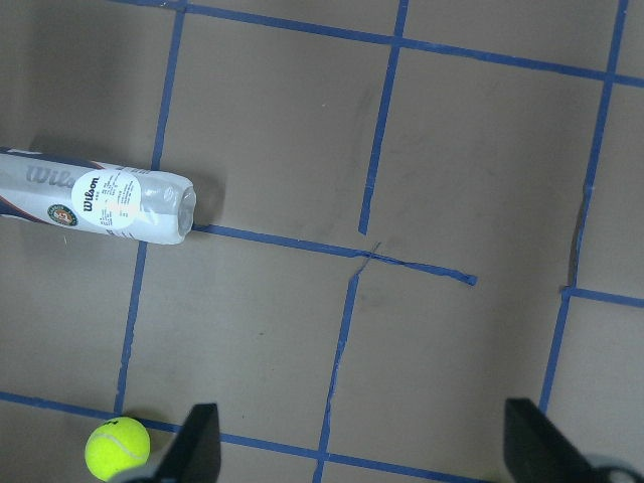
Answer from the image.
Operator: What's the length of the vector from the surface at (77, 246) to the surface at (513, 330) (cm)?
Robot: 50.1cm
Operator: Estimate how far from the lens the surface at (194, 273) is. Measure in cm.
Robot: 52.9cm
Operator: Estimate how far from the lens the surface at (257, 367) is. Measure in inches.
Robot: 20.9in
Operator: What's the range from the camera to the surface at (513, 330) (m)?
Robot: 0.520m
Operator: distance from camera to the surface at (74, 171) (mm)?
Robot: 464mm
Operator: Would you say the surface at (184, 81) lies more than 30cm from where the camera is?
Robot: yes
